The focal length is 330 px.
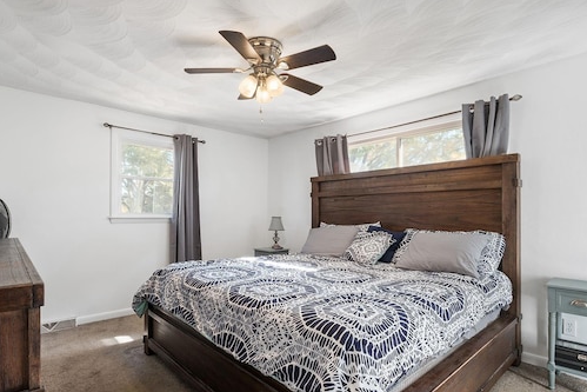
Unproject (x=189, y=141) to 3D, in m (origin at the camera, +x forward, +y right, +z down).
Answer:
(4.10, -1.32, -0.68)

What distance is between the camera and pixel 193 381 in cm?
205

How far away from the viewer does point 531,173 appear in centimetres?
278

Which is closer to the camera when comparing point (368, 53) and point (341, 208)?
point (368, 53)

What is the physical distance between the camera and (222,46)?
7.66 feet

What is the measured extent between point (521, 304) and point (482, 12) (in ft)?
7.34

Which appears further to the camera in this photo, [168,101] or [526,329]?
[168,101]

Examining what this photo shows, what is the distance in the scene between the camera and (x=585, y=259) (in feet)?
8.24

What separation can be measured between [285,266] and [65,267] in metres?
2.37

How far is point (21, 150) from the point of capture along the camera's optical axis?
120 inches

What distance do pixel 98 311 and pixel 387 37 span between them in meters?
3.83

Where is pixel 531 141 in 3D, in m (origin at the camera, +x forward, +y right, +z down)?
(2.80, 1.94, -0.44)

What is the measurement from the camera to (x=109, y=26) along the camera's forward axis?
6.82 ft

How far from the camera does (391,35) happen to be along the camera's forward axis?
7.48 feet

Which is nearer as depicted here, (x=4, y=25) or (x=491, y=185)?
(x=4, y=25)

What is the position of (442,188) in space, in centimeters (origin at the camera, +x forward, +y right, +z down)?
(310, 138, -6)

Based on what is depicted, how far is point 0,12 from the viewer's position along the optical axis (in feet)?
6.25

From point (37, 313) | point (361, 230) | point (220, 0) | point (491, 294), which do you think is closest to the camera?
point (37, 313)

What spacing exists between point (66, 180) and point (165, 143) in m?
1.17

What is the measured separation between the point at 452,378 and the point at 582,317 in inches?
60.8

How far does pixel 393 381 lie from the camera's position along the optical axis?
1369 millimetres

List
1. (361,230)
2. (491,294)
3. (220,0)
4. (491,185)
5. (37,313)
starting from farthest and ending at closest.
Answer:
1. (361,230)
2. (491,185)
3. (491,294)
4. (220,0)
5. (37,313)

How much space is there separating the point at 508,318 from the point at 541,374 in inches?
18.0
